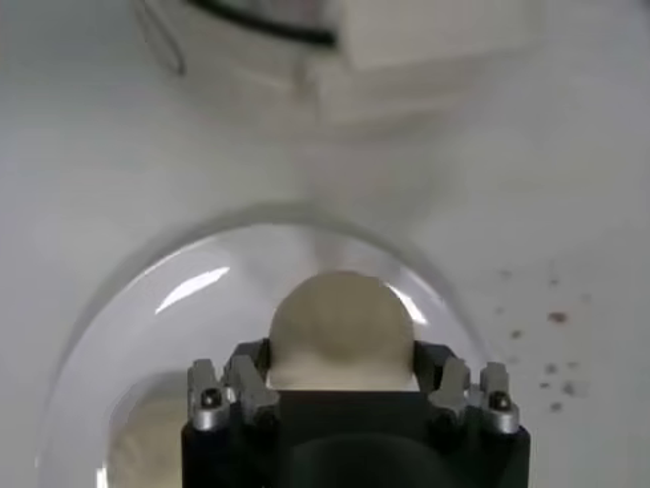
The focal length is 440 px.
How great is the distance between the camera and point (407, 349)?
0.22 meters

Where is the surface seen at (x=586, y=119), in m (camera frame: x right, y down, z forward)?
(0.239, -0.114, 0.397)

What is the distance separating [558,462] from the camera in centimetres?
34.5

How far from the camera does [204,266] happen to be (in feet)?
1.04

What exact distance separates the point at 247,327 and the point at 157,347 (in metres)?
0.07

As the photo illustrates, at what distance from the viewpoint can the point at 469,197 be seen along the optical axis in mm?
372

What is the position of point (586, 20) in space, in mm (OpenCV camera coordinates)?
(249, -213, 415)

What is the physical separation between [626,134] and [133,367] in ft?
1.52

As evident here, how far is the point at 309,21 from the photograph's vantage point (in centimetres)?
19.8

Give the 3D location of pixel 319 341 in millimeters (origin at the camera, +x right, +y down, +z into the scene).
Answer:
(-3, 49, 218)

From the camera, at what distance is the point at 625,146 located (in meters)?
0.40

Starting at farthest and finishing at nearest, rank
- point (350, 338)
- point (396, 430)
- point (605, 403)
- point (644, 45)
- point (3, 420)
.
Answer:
point (644, 45)
point (605, 403)
point (3, 420)
point (350, 338)
point (396, 430)

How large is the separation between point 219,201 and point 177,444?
0.18m

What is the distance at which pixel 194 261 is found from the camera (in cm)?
31.5

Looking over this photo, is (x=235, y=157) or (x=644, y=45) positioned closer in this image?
(x=235, y=157)

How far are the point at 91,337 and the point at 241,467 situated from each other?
0.718 ft

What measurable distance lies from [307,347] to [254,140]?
0.20 metres

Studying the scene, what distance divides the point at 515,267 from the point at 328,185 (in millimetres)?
171

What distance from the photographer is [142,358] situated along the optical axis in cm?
31.1

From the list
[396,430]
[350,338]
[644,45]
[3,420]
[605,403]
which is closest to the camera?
[396,430]

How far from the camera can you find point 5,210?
33.1 cm

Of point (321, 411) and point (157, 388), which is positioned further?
point (157, 388)

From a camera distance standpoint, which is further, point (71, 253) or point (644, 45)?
point (644, 45)
